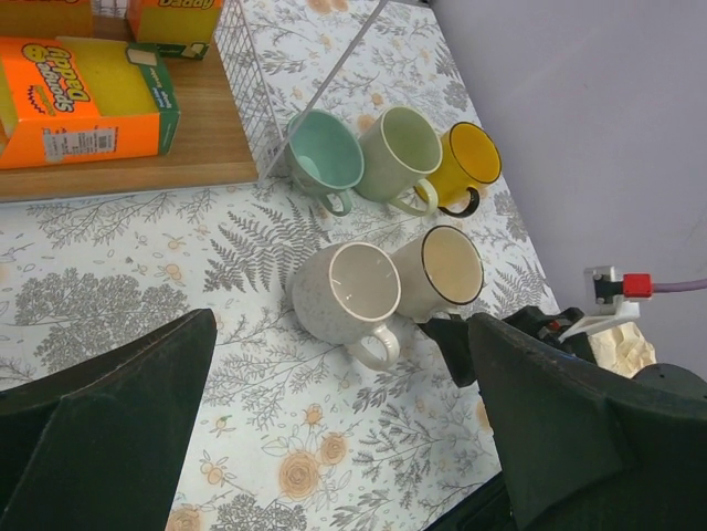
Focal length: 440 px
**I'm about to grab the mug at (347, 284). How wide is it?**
A gripper closing on the mug at (347, 284) needs an opening of about 3.8 inches.

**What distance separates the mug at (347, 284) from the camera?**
The camera is separated from the mug at (347, 284) by 17.9 inches.

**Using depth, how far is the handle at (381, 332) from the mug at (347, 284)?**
A straight line from the handle at (381, 332) to the mug at (347, 284) would be 2.9 inches long.

